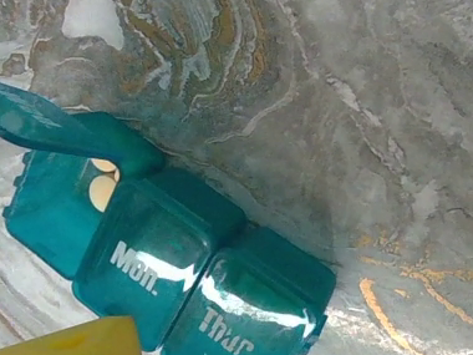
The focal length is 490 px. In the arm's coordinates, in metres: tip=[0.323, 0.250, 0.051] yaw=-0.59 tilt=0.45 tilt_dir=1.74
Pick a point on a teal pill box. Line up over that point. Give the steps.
Teal pill box: at (173, 278)
Where the gripper would land: (341, 289)
Error right in the picture ≈ -0.037 m
Error up in the picture ≈ 0.004 m
Picture right, in the arm's axes = (cos(yaw), sin(yaw)) = (cos(-0.59), sin(-0.59)) = (0.831, -0.556)
Picture up, in the arm's axes = (-sin(yaw), cos(yaw)) = (0.556, 0.831)
Move = error right * picture right + error up * picture up = -0.037 * (0.831, -0.556) + 0.004 * (0.556, 0.831) = (-0.029, 0.024) m
Goal = tip + move = (0.323, 0.250) + (-0.029, 0.024) = (0.294, 0.274) m
Distance to move = sqrt((-0.029)^2 + 0.024^2) = 0.038 m
Lined up to begin with (within 0.02 m)? 0.038 >= 0.02, so no
